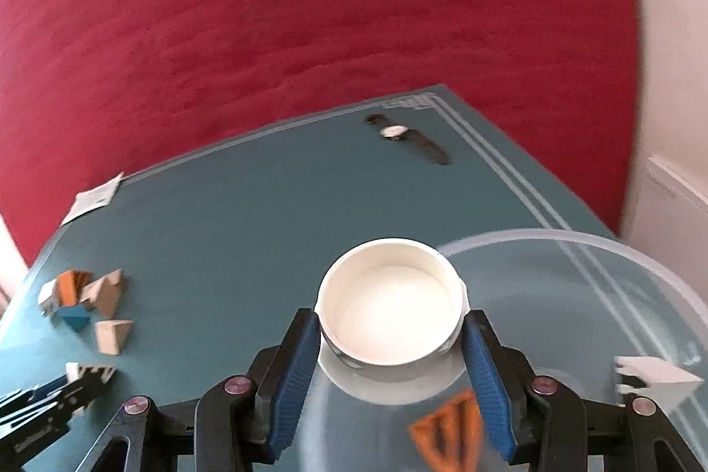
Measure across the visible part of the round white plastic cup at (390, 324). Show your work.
True size ~ 6.1 cm
Edges: (386, 404), (395, 238)
Apparent size = sqrt((395 - 386)**2 + (404 - 238)**2) = 166 px
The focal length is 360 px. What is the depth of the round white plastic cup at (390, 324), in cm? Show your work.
Depth = focal length * true size / apparent size = 360 * 6.1 / 166 = 13.2 cm
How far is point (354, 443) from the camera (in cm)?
15.1
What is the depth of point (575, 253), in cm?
20.8
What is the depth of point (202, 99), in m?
0.54
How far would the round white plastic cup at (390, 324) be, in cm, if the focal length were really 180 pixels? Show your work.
Depth = focal length * true size / apparent size = 180 * 6.1 / 166 = 6.6 cm
